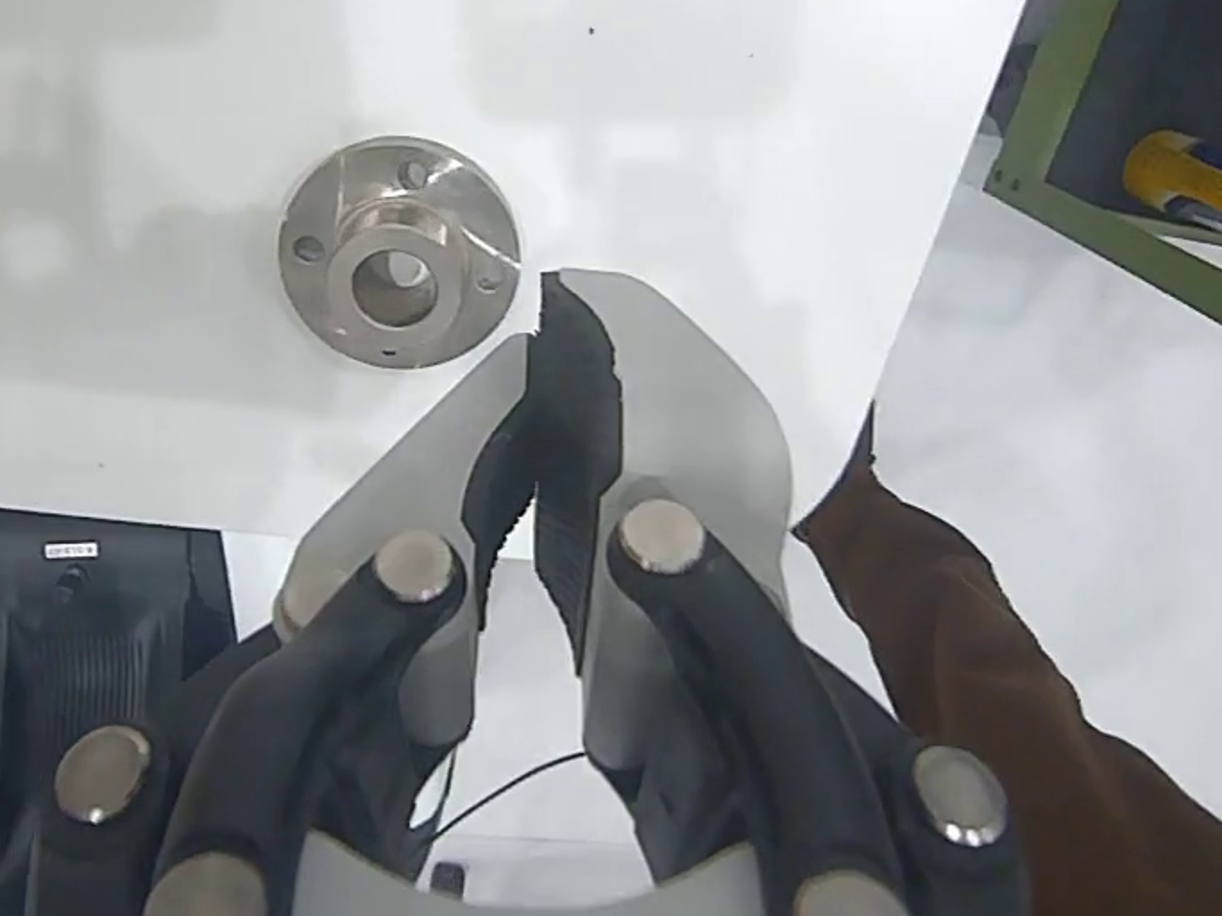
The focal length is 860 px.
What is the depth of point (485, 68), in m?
0.189
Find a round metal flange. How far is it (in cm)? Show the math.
Pixel: (394, 238)
Edges: (280, 253), (517, 253)
Size in the image = 517 − 280 = 237 px
True size ≈ 5.5 cm
Distance = focal length × true size / size in the image = 860 × 5.5 / 237 = 20.0 cm
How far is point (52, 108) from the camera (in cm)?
19.0
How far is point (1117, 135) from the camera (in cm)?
73.3
